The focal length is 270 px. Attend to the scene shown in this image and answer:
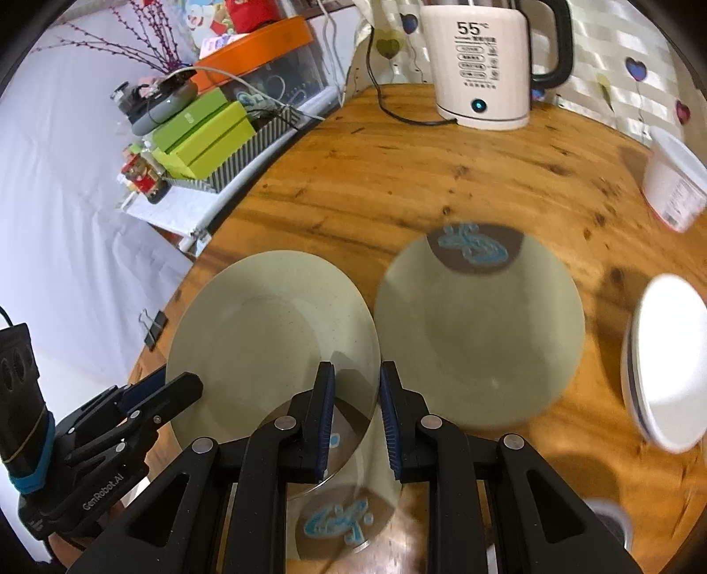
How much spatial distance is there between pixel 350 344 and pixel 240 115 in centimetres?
47.0

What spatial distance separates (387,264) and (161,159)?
1.836 ft

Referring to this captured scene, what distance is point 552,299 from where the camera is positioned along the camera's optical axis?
0.153 meters

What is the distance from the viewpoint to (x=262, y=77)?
1.276 feet

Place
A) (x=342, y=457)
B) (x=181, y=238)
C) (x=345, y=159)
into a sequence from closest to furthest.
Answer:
(x=342, y=457), (x=345, y=159), (x=181, y=238)

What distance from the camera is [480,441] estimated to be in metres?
0.071

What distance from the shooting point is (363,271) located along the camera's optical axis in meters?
0.227

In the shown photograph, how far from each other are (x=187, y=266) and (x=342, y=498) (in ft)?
3.924

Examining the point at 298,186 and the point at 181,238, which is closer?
the point at 298,186

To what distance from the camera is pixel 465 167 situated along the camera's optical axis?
251 mm

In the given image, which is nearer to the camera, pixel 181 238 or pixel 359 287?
pixel 359 287

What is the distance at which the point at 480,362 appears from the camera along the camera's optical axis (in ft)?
0.523

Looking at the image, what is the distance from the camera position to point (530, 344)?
5.96 inches

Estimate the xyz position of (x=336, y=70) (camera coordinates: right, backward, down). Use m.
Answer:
(-0.038, -0.473, -0.542)

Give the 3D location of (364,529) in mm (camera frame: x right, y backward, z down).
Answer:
(7, -125, 144)

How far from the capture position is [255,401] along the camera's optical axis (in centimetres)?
14.5

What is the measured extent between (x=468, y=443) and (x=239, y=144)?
20.91 inches

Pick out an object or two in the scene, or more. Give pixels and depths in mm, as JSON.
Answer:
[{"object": "blue-motif plate", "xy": [482, 331], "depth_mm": 168}]
